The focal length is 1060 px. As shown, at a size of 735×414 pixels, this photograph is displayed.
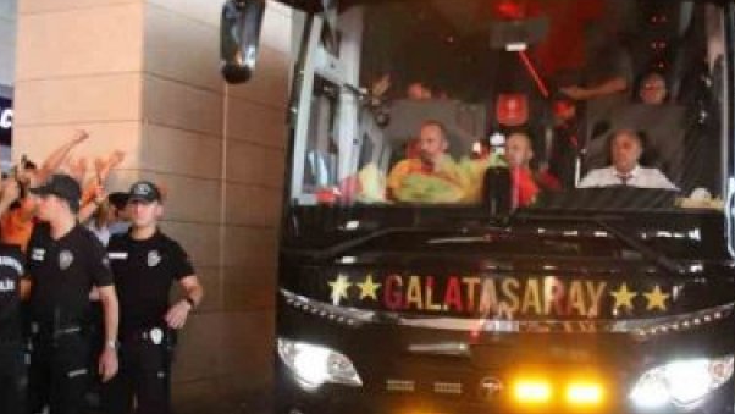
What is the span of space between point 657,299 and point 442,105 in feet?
4.88

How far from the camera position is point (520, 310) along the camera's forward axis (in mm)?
4937

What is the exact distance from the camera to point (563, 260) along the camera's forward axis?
493 cm

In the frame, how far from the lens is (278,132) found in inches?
406

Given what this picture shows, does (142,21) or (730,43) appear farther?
(142,21)

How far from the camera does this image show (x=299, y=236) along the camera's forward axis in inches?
216

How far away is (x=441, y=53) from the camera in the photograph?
219 inches

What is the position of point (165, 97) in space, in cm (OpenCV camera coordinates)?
(-166, -90, 894)

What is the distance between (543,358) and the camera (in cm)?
493

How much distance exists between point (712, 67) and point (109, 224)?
4977 mm

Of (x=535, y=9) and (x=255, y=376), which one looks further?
(x=255, y=376)

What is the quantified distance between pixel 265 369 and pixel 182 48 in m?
3.06

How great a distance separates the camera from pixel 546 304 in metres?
4.92

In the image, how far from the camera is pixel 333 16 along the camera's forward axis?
5813mm

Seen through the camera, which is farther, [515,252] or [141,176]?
[141,176]

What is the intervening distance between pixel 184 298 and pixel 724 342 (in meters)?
2.97

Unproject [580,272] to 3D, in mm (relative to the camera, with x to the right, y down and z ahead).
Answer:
(995, 308, 4904)

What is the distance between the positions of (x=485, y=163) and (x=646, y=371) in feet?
4.21

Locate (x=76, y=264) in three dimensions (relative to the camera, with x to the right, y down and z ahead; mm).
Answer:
(-1537, 307, 5703)

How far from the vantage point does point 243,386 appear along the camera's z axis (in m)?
9.62

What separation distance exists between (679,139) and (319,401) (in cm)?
221
